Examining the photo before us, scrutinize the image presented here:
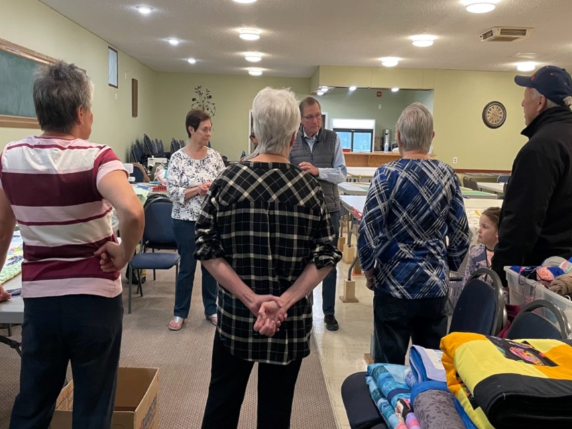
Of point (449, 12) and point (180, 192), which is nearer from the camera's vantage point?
point (180, 192)

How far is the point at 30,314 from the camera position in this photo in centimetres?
134

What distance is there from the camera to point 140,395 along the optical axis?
76.2 inches

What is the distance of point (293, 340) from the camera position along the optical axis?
4.62ft

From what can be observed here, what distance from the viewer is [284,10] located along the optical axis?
475 cm

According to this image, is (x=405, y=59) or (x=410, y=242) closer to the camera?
(x=410, y=242)

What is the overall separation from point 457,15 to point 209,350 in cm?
408

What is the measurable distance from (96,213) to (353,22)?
459 cm

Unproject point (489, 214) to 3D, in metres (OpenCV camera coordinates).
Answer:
(1.16, 0.00, 2.70)

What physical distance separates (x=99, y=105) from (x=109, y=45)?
117 centimetres

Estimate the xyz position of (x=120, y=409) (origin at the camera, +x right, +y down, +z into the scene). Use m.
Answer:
(-0.69, 0.81, 1.94)

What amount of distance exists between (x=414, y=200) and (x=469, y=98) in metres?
8.07

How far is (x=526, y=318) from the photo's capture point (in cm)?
139

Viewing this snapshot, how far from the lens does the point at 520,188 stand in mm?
1871

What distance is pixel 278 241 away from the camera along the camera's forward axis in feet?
4.45

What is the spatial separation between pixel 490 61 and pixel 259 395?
25.3 ft

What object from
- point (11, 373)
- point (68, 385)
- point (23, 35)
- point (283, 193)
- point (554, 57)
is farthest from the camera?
point (554, 57)

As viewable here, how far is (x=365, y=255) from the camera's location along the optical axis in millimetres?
1854

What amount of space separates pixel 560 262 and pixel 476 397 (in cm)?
114

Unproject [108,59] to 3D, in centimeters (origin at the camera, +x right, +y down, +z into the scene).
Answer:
(-264, -230, 691)

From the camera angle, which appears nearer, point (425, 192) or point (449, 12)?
point (425, 192)

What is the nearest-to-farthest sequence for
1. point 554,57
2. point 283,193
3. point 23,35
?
1. point 283,193
2. point 23,35
3. point 554,57

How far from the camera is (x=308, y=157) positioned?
301cm
